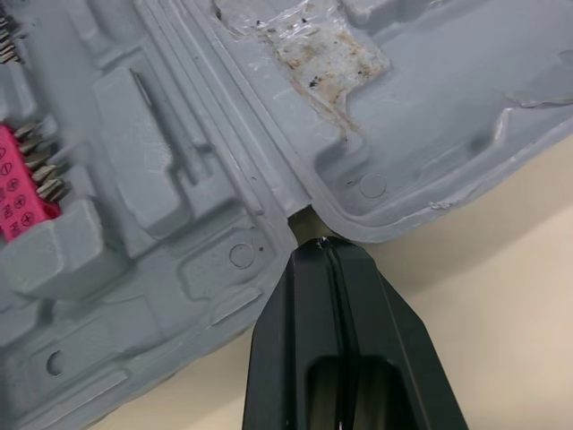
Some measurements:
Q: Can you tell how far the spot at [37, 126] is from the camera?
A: It's about 137 mm away.
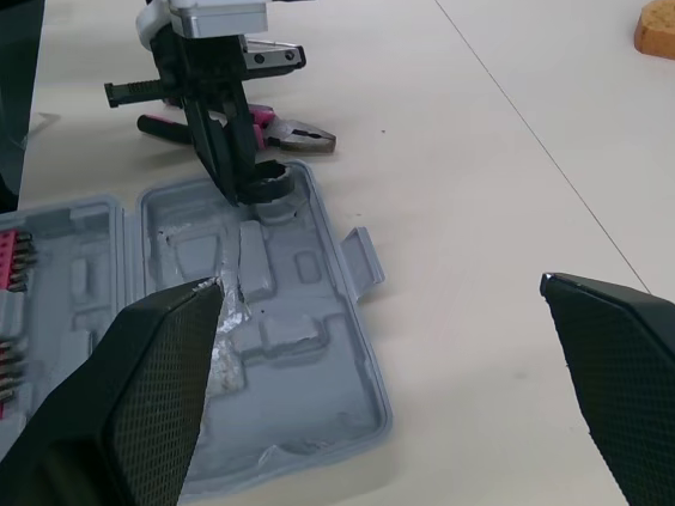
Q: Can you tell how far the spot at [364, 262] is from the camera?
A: It's about 289 mm away.
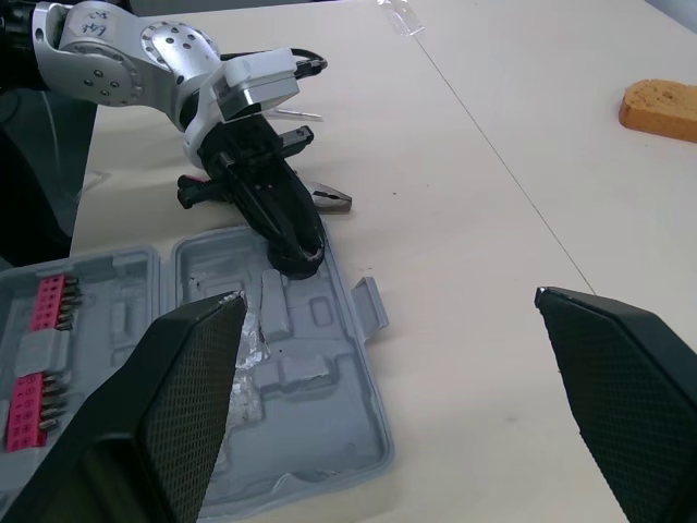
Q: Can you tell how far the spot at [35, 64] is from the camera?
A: It's about 288 mm away.
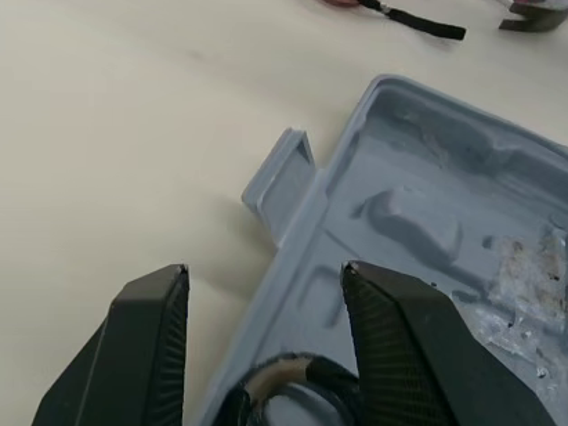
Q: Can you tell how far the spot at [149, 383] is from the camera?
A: It's about 62 mm away.
